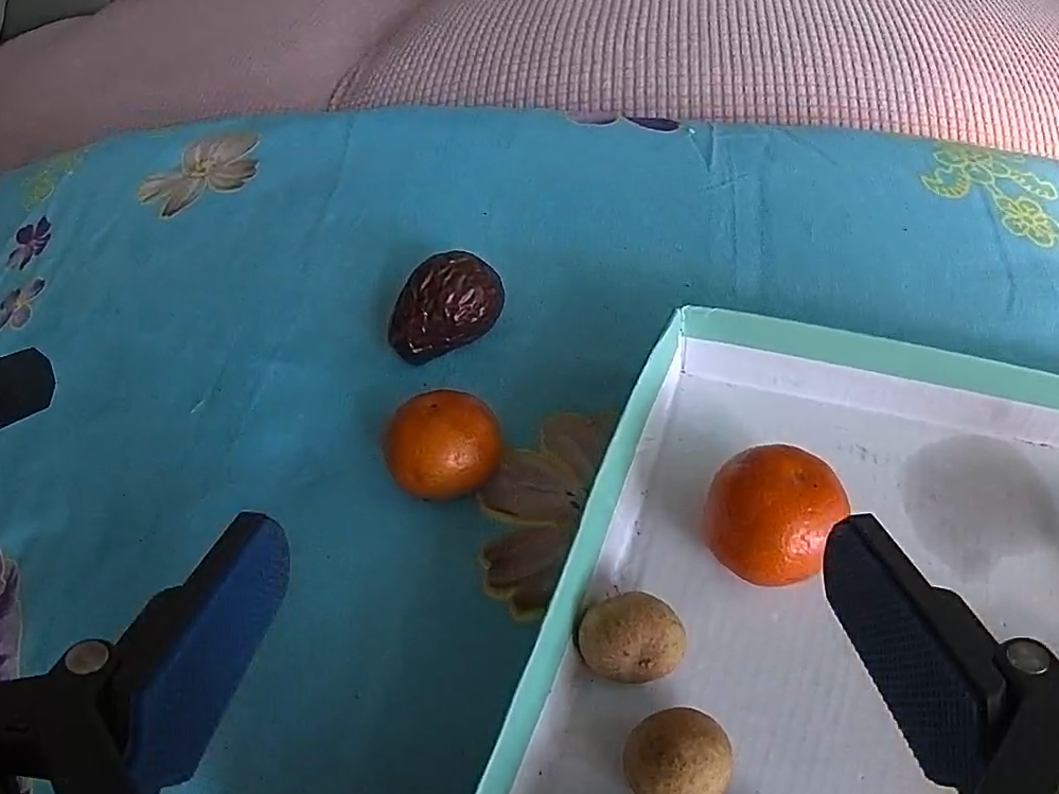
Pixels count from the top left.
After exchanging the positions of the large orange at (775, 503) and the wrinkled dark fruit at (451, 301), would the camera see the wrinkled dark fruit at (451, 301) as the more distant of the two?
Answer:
no
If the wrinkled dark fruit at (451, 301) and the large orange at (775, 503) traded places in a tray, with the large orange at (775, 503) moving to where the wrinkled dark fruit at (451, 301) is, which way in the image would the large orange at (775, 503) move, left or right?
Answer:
left
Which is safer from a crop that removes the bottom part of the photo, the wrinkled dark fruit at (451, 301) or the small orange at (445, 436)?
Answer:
the wrinkled dark fruit
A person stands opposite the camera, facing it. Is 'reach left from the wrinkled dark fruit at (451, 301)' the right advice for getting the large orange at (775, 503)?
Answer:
yes
